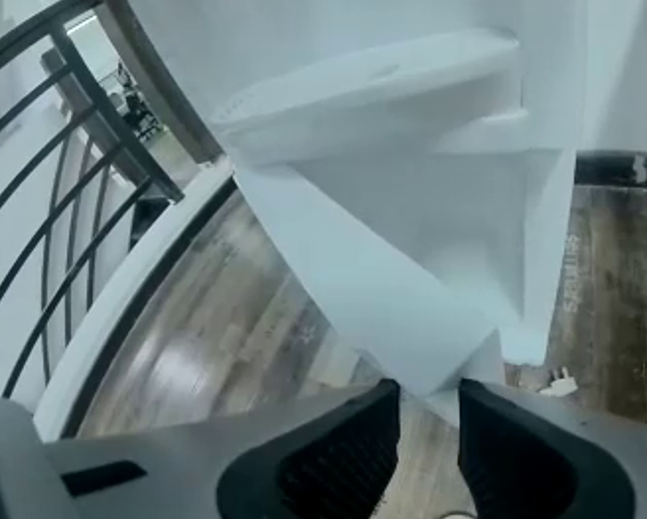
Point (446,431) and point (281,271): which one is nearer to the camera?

point (446,431)

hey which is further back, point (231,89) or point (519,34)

point (231,89)

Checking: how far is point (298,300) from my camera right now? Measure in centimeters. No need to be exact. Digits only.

73

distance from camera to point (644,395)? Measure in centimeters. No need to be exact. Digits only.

24

